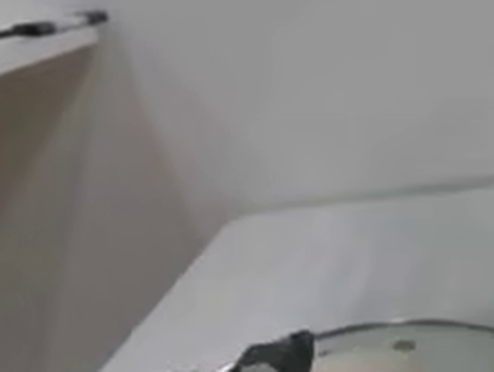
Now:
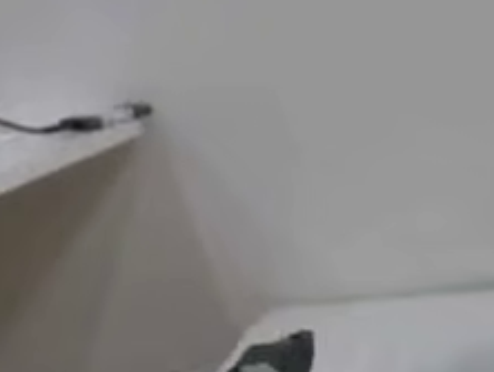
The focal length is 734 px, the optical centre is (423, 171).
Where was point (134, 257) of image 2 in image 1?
[99, 168]
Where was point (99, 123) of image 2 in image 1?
[51, 29]
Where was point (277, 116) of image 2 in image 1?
[235, 20]
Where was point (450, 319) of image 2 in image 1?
[414, 217]
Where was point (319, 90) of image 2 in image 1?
out of view
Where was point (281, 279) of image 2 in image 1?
[247, 186]
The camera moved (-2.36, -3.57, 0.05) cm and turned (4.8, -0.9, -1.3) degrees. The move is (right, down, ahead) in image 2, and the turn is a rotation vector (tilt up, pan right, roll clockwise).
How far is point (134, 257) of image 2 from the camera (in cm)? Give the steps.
Same point in image 1: (99, 168)
Lens distortion: small
Corrected for the turn = (99, 168) rotated by (-4.8, 0.9, 1.3) degrees = (111, 222)
Parallax in y = 222 − 257 = -35 px
Pixels from centre = 222 − 171 = 51 px
Depth = (focal length × move down − pixels from centre × move ahead) ÷ parallax = (734 × (-3.57) − 51 × 0.05) ÷ (-35) = (-2620.38 − 2.55) ÷ (-35) = -2622.93 ÷ (-35) = 74.9 cm
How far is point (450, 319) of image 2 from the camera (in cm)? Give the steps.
Same point in image 1: (414, 217)
Lens distortion: small
Corrected for the turn = (414, 217) rotated by (-4.8, 0.9, 1.3) degrees = (424, 279)
Parallax in y = 279 − 319 = -40 px
Pixels from centre = 279 − 171 = 108 px
Depth = (focal length × move down − pixels from centre × move ahead) ÷ parallax = (734 × (-3.57) − 108 × 0.05) ÷ (-40) = (-2620.38 − 5.4) ÷ (-40) = -2625.78 ÷ (-40) = 65.6 cm
